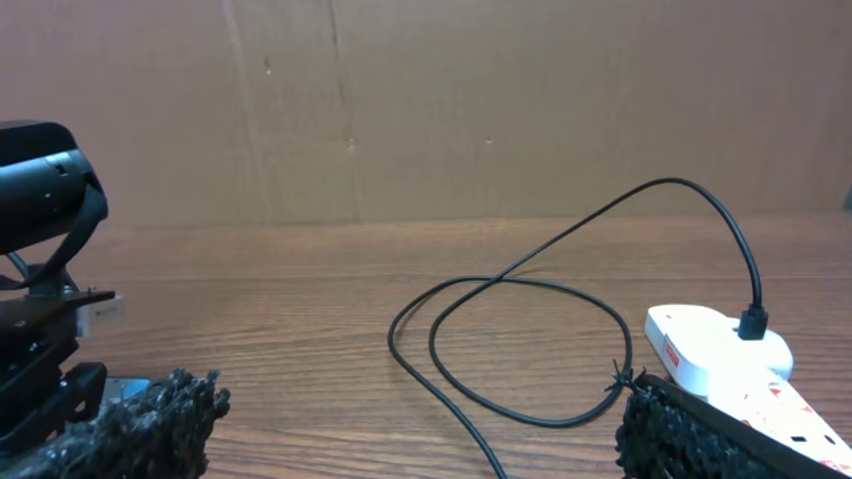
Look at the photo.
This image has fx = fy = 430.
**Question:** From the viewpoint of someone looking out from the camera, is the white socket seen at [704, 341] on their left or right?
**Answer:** right

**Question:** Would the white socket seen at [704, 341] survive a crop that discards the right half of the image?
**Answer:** no

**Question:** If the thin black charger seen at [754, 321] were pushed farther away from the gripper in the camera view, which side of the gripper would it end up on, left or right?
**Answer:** right

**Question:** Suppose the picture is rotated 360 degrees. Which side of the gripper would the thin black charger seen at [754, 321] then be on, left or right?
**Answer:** right

